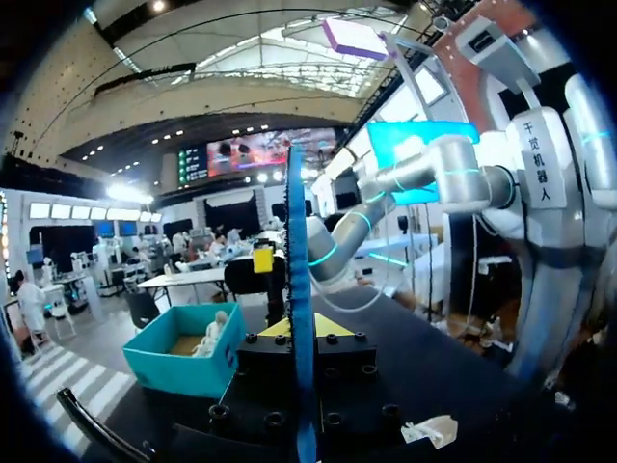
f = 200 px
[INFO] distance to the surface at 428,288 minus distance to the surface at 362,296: 82 centimetres
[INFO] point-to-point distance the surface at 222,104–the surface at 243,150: 198 centimetres
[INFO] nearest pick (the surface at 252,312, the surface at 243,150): the surface at 252,312
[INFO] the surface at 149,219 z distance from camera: 544 centimetres
